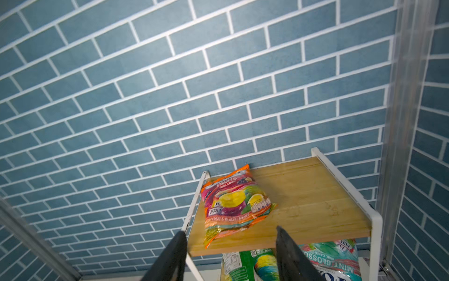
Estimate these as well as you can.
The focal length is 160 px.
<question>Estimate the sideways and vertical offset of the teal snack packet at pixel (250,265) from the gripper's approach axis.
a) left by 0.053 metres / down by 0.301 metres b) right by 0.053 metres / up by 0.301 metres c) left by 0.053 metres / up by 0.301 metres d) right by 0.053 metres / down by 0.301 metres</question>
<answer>d)</answer>
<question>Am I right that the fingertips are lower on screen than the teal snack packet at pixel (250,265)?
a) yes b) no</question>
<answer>b)</answer>
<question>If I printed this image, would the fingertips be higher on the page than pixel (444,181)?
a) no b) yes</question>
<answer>a)</answer>
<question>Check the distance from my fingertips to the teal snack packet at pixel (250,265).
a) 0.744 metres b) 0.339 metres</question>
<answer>b)</answer>
